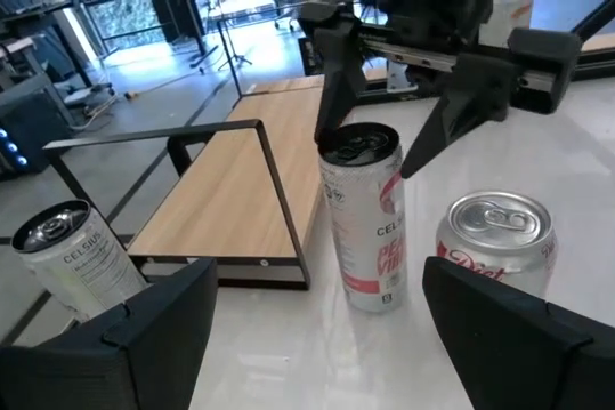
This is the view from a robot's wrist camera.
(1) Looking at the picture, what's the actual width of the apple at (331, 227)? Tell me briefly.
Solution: I can't see the apple here.
(2) Locate the shelf with one point.
Solution: (227, 184)
